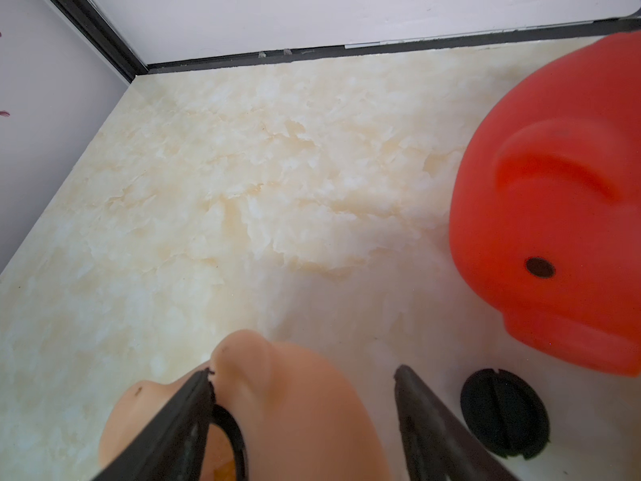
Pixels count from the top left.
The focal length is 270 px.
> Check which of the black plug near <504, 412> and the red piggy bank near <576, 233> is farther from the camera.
the black plug
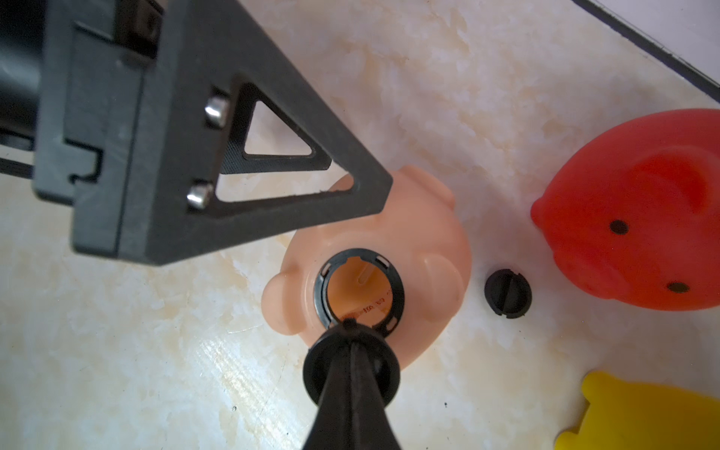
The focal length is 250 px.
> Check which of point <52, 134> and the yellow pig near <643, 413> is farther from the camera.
the yellow pig near <643, 413>
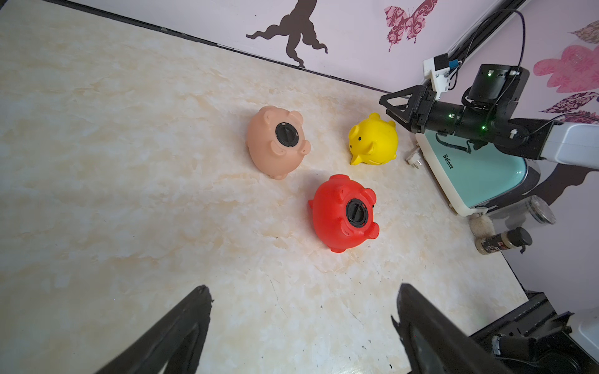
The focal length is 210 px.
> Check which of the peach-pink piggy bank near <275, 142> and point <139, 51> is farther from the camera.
point <139, 51>
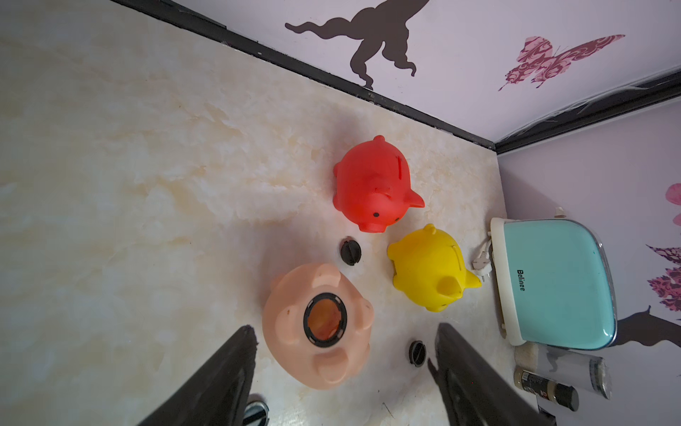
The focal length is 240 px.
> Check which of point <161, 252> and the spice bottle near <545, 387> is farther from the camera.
the spice bottle near <545, 387>
